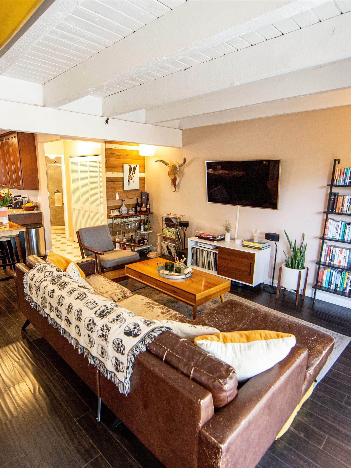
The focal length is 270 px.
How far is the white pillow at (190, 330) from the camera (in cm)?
160.8
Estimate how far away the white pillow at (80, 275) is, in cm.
248.2
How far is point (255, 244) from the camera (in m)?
3.807
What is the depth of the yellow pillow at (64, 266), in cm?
266.0
